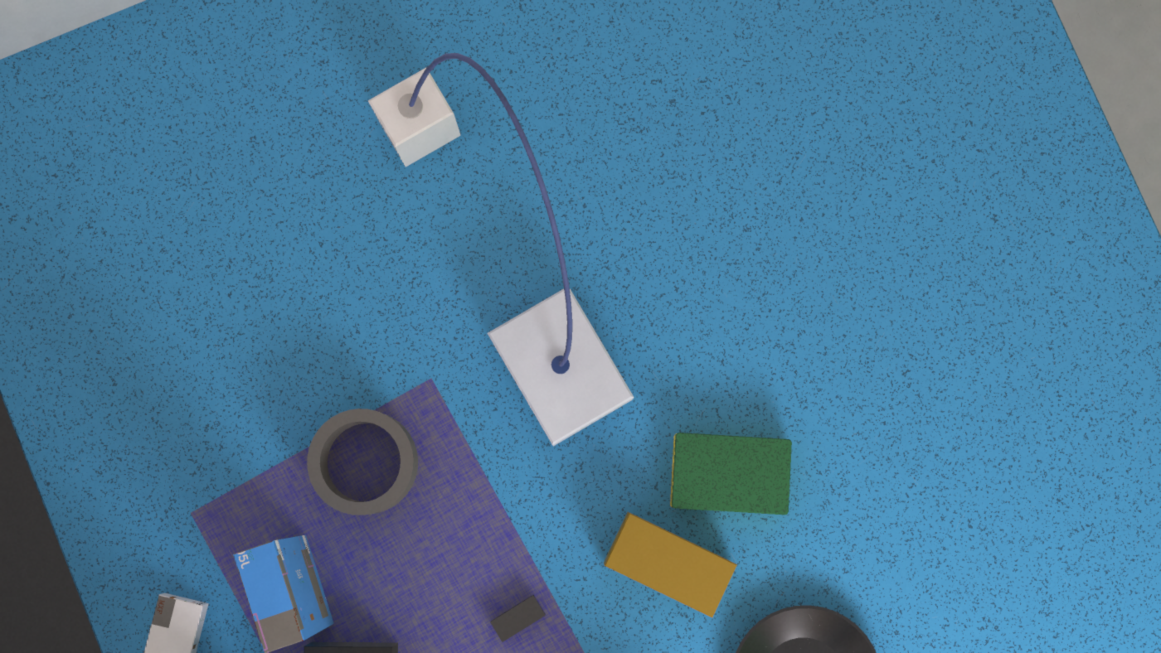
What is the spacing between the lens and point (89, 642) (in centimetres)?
209.7

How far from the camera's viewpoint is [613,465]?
160.0cm

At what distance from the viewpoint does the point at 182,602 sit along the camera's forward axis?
1562 mm

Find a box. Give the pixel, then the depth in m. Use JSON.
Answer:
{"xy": [284, 592], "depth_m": 1.412}

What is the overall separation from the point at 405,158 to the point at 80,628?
871 mm

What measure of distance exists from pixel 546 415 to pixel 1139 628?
0.609 meters

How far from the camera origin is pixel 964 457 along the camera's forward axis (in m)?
1.602

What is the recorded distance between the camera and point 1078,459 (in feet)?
5.256

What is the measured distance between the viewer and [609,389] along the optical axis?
1.555 meters

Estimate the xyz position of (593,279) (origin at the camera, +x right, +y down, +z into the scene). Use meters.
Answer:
(0.013, -0.046, 1.617)

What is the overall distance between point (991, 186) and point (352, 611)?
75.2cm

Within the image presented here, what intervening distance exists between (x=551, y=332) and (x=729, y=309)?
0.184 m

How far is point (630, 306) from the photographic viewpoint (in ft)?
5.298

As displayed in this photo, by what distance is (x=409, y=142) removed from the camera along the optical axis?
154.5 centimetres

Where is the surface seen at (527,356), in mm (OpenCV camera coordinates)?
(-50, 29, 1558)
